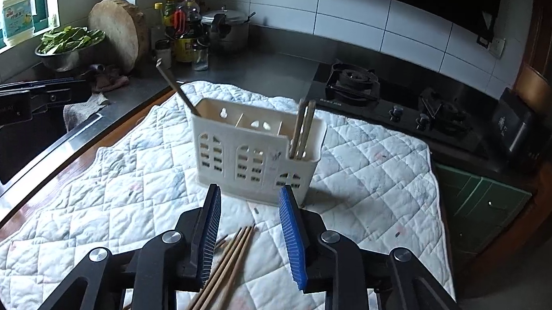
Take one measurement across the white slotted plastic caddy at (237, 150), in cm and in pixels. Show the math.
True size: about 18.2 cm
Endpoints: (194, 143), (316, 164)
Size in the image = sqrt((316 - 194)^2 + (164 - 143)^2) = 124 px
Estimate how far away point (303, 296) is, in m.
0.261
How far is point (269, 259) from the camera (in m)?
0.308
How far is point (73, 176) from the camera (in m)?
0.407
